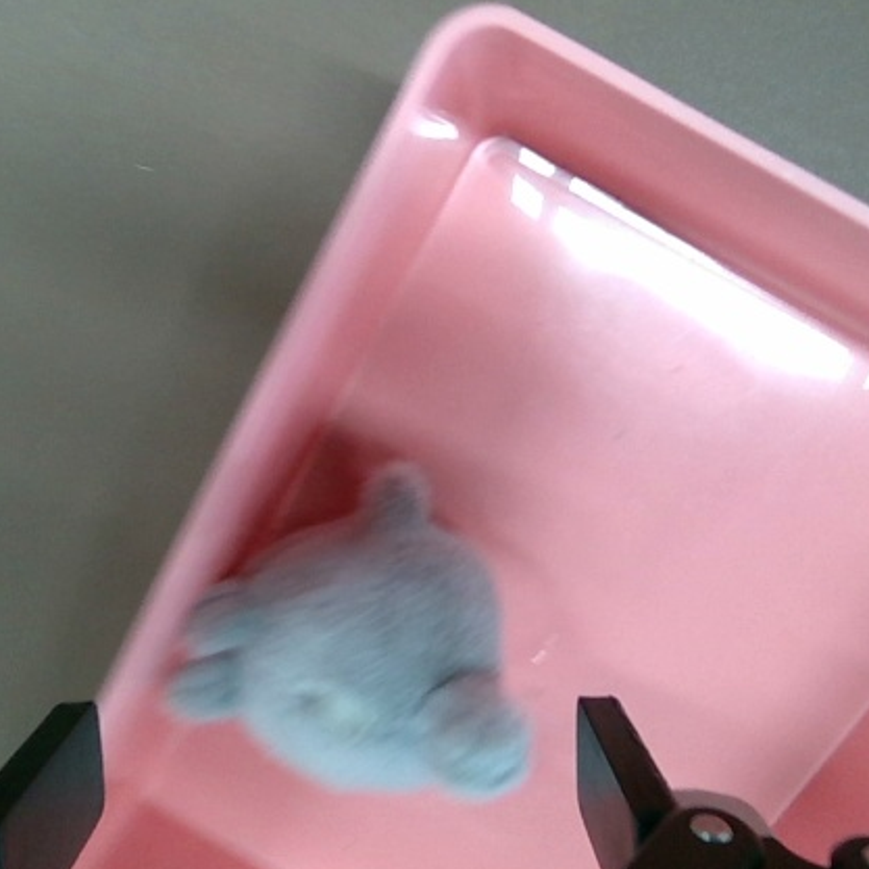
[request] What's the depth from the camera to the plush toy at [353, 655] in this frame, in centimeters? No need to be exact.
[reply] It's roughly 23 cm from the lens.
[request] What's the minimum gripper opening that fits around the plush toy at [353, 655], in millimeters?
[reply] I'd estimate 83 mm.
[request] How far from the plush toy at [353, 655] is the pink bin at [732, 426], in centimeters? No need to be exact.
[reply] Straight line: 14 cm.
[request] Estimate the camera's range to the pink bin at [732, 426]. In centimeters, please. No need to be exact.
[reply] 27 cm, roughly.
